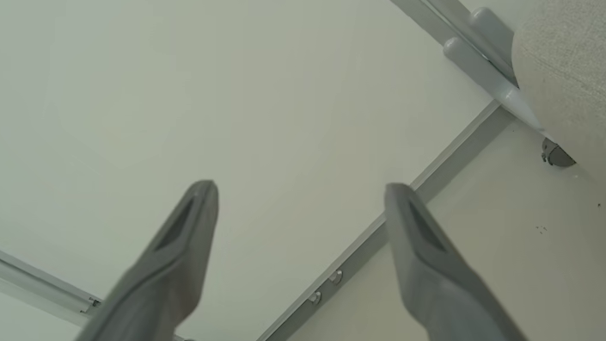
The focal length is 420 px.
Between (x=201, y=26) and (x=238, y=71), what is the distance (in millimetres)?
104

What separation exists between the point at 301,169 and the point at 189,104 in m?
0.264

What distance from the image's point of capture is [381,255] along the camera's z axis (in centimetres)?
99.7

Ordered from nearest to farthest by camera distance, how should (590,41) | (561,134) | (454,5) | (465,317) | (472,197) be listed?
(465,317) < (590,41) < (561,134) < (454,5) < (472,197)

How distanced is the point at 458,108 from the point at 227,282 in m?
0.657

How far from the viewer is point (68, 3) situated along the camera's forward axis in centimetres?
71.9

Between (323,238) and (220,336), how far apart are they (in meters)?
0.408

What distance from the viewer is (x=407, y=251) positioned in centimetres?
9.3

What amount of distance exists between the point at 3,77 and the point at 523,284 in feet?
3.238

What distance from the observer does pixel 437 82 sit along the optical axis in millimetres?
816

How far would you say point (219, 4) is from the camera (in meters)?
0.735

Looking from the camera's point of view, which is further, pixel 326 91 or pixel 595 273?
pixel 326 91

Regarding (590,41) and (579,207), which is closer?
(590,41)

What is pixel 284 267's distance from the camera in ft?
3.316

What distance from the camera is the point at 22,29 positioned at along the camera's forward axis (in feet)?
2.408

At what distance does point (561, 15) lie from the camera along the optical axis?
0.380 meters

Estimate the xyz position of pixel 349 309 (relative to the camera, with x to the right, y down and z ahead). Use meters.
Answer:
(0.108, 0.325, 0.996)

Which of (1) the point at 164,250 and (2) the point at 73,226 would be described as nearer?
(1) the point at 164,250

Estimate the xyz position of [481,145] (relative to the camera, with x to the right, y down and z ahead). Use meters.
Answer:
(0.379, -0.054, 0.903)

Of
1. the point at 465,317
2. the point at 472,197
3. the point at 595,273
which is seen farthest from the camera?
the point at 472,197

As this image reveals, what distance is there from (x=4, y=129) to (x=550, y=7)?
0.943 meters

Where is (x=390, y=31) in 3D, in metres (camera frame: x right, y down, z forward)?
(0.161, -0.254, 0.770)

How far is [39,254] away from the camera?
96.2 cm
